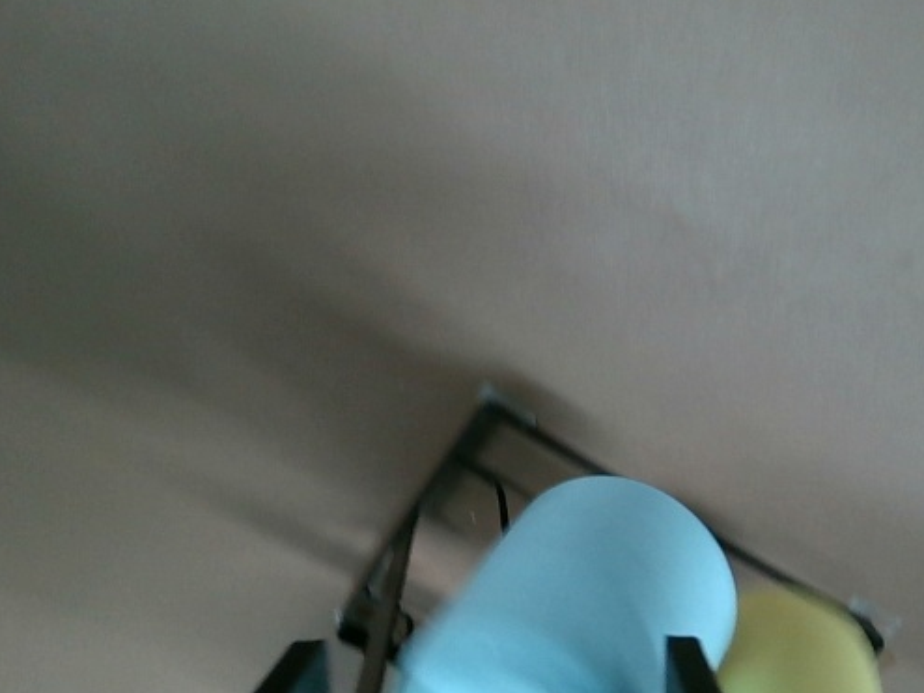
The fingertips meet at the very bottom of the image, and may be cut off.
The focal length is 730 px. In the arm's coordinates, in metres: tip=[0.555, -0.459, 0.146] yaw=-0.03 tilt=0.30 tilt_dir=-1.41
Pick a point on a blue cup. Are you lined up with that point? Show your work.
Blue cup: at (568, 673)
Where the gripper would land: (498, 664)
Offset right in the image ≈ 0.015 m
Offset up in the image ≈ 0.001 m
Image right, in the arm's axes = (cos(yaw), sin(yaw)) = (cos(-0.03), sin(-0.03)) = (1.000, -0.030)
Image up, in the arm's axes = (-sin(yaw), cos(yaw)) = (0.030, 1.000)
Move = offset right · image right + offset up · image up = 0.015 · (1.000, -0.030) + 0.001 · (0.030, 1.000) = (0.015, 0.001) m
New position = tip + move = (0.555, -0.459) + (0.015, 0.001) = (0.570, -0.458) m
Length of the move = √(0.015² + 0.001²) = 0.015 m
Lined up (within 0.02 m)? 0.015 < 0.02, so yes
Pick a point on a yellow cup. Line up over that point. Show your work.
Yellow cup: at (799, 673)
Where the gripper would land: (498, 664)
Offset right in the image ≈ 0.114 m
Offset up in the image ≈ -0.090 m
Image right, in the arm's axes = (cos(yaw), sin(yaw)) = (cos(-0.03), sin(-0.03)) = (1.000, -0.030)
Image up, in the arm's axes = (-sin(yaw), cos(yaw)) = (0.030, 1.000)
Move = offset right · image right + offset up · image up = 0.114 · (1.000, -0.030) + (-0.090) · (0.030, 1.000) = (0.111, -0.093) m
New position = tip + move = (0.555, -0.459) + (0.111, -0.093) = (0.666, -0.552) m
Length of the move = √(0.111² + (-0.093)²) = 0.145 m
Lined up to begin with (within 0.02 m)? 0.145 ≥ 0.02, so no
